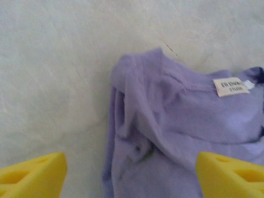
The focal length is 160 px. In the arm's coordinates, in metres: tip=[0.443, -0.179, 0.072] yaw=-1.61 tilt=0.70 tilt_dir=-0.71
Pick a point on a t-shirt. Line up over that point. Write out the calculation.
T-shirt: pixel (173, 124)
Where the gripper would land: (116, 152)
Offset right in the picture ≈ 0.044 m
Offset up in the picture ≈ 0.018 m
Picture right, in the arm's axes = (cos(yaw), sin(yaw)) = (cos(-1.61), sin(-1.61)) = (-0.039, -0.999)
Picture up, in the arm's axes = (-sin(yaw), cos(yaw)) = (0.999, -0.039)
Move = offset right × picture right + offset up × picture up = 0.044 × (-0.039, -0.999) + 0.018 × (0.999, -0.039) = (0.016, -0.045) m
Goal = tip + move = (0.443, -0.179) + (0.016, -0.045) = (0.459, -0.224) m
Distance to move = √(0.016² + (-0.045)²) = 0.048 m
Lined up before moving (within 0.02 m)? 0.048 ≥ 0.02, so no
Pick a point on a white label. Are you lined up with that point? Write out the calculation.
White label: pixel (232, 86)
Where the gripper would land: (116, 152)
Offset right in the picture ≈ 0.106 m
Offset up in the picture ≈ 0.049 m
Picture right, in the arm's axes = (cos(yaw), sin(yaw)) = (cos(-1.61), sin(-1.61)) = (-0.039, -0.999)
Picture up, in the arm's axes = (-sin(yaw), cos(yaw)) = (0.999, -0.039)
Move = offset right × picture right + offset up × picture up = 0.106 × (-0.039, -0.999) + 0.049 × (0.999, -0.039) = (0.045, -0.108) m
Goal = tip + move = (0.443, -0.179) + (0.045, -0.108) = (0.488, -0.287) m
Distance to move = √(0.045² + (-0.108)²) = 0.117 m
Lined up (within 0.02 m)? 0.117 ≥ 0.02, so no
